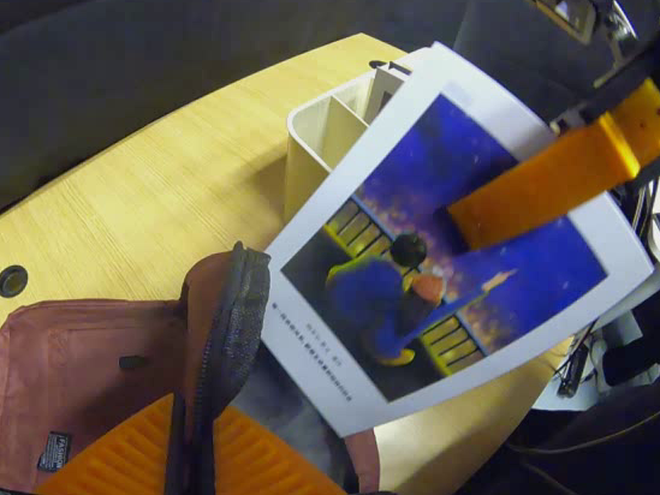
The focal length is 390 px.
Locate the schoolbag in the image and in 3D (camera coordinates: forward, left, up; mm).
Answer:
[70,374], at (292, 241, -146)

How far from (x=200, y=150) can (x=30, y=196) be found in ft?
0.987

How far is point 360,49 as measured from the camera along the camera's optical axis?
2.743ft

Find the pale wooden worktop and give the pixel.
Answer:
(146, 190)

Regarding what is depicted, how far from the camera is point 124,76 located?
0.423 meters

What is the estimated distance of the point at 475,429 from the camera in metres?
0.451

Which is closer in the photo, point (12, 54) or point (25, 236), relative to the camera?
point (12, 54)

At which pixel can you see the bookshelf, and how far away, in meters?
(327, 136), 0.469 meters

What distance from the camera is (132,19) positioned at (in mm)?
348

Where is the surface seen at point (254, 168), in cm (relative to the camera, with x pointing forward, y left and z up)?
(58.6, 11.4, 14.1)

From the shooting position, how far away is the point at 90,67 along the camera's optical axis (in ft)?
1.188

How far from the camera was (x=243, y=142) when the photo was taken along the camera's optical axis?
60.9 cm

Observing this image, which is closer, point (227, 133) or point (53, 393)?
point (53, 393)

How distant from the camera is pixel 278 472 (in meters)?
0.090

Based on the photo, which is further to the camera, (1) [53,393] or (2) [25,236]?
(2) [25,236]

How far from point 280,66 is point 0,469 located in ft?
2.932

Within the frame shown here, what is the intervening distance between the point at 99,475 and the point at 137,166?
0.583m

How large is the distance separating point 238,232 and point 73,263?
0.788 feet

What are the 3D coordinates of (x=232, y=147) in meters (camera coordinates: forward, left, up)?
(0.601, 0.153, 0.189)

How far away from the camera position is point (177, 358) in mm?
340
